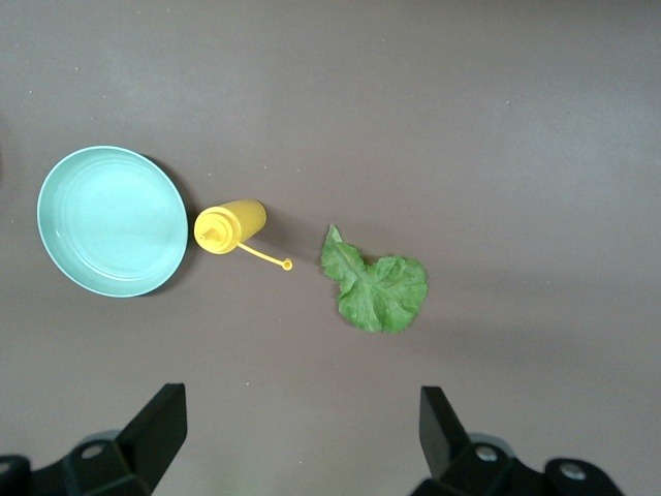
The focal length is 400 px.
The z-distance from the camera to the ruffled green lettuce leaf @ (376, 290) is 0.540 m.
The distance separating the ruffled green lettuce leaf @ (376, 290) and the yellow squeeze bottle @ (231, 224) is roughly 0.231 m.
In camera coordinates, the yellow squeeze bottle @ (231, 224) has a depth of 0.392 m.
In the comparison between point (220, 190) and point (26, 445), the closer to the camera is point (220, 190).
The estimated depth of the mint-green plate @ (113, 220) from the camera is 0.537 m.
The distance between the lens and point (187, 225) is 0.519 m.
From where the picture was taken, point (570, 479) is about 0.092 m away.
